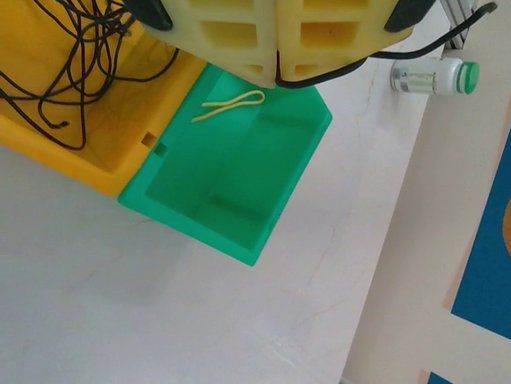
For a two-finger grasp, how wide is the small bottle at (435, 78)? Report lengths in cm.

4.7cm

